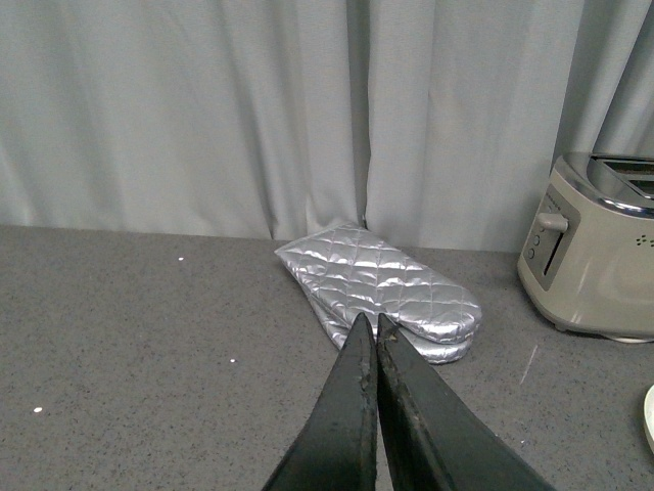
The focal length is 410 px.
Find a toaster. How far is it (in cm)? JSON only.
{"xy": [587, 256], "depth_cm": 44.8}
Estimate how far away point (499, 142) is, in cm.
56.1
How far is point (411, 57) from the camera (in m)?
0.497
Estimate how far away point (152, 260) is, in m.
0.618
